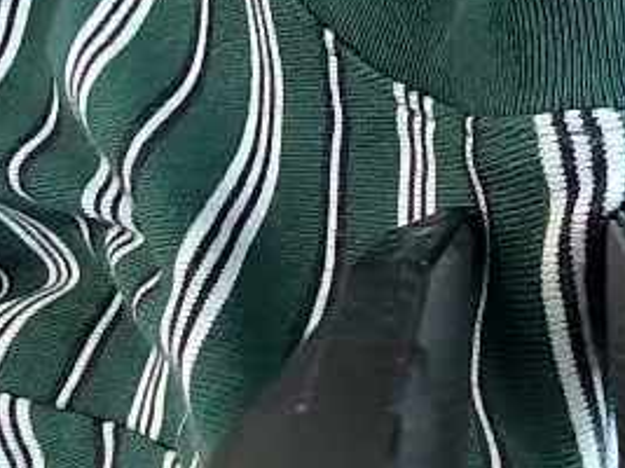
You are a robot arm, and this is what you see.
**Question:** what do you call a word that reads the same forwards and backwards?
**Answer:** it's called a palindrome.

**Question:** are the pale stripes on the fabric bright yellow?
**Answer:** no, the pale stripes are white.

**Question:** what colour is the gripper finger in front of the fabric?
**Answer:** black or dark grey

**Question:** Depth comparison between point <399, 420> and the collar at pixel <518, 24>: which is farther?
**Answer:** the collar at pixel <518, 24>

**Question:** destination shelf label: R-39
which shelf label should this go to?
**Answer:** R-39

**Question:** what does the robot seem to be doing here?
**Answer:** handling a piece of clothing, maybe to fold it

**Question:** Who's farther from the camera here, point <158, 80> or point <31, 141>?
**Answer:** point <31, 141>

